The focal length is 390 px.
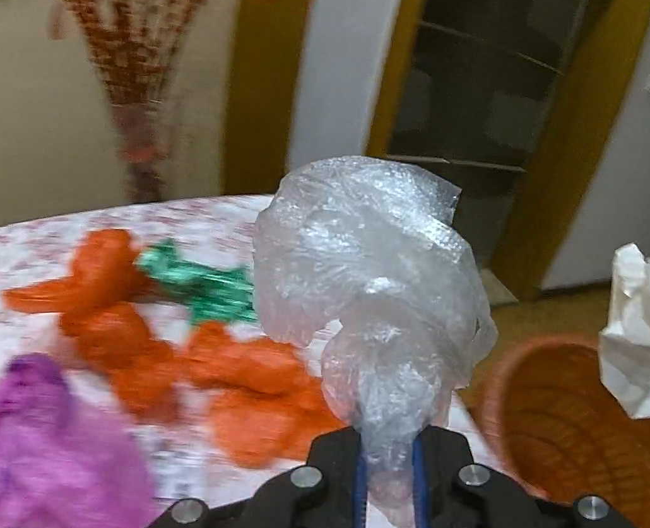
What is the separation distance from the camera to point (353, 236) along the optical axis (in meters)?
0.114

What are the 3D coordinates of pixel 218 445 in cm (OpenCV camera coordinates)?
(-7.9, 12.2, 24.3)

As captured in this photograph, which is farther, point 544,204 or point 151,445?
point 544,204

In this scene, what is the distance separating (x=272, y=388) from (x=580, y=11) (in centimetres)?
182.0

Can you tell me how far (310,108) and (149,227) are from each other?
568mm

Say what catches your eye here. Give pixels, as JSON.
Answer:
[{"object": "purple bag", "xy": [51, 463]}]

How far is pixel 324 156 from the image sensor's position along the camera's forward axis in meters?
0.986

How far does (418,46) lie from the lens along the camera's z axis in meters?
1.141

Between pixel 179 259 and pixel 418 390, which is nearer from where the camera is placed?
pixel 418 390

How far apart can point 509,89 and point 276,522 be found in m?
1.647

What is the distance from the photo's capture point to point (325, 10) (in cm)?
75.1

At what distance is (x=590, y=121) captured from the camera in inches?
48.34

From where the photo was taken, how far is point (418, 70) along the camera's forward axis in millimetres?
1199

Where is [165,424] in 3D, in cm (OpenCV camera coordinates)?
(-12.2, 11.2, 25.2)

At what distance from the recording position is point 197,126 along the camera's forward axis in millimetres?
835

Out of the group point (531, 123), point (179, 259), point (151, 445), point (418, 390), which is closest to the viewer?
point (418, 390)

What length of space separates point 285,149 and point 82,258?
2.227 feet

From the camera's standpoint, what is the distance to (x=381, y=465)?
0.292ft
